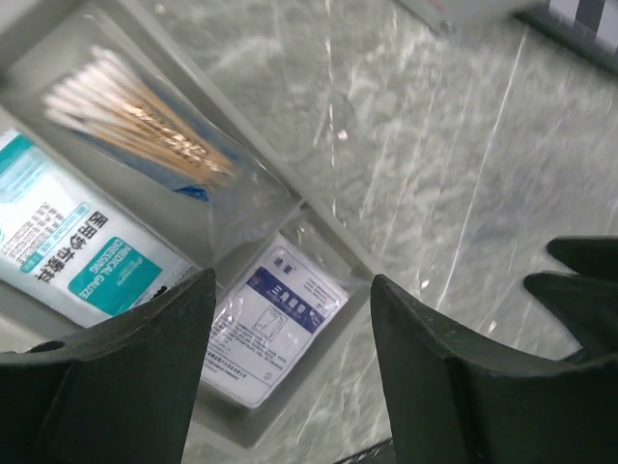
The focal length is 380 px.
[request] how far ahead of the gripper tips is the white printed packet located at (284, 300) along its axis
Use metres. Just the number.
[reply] 0.033
